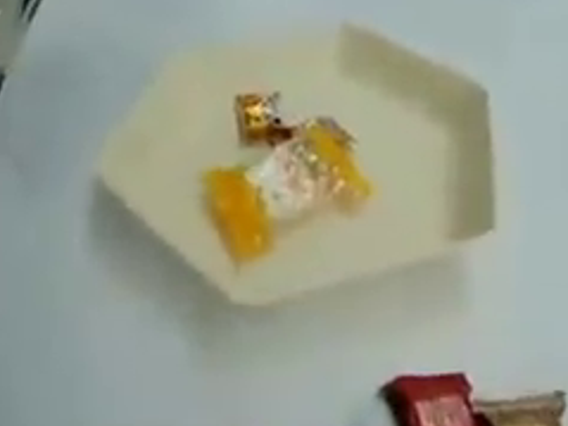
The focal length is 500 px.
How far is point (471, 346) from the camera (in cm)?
21.8
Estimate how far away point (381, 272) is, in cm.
23.7
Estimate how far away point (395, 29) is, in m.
0.388
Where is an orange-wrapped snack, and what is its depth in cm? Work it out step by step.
Pixel: (307, 177)
Endpoints: (217, 223), (351, 157)
Apparent size = sqrt((351 - 217)^2 + (223 - 157)^2) = 149 px
True size: about 7.6 cm
Distance = focal length * true size / apparent size = 500 * 7.6 / 149 = 25.5 cm
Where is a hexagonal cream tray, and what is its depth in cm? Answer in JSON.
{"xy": [419, 117], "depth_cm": 30.3}
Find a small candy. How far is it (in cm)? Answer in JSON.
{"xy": [436, 415], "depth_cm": 18.4}
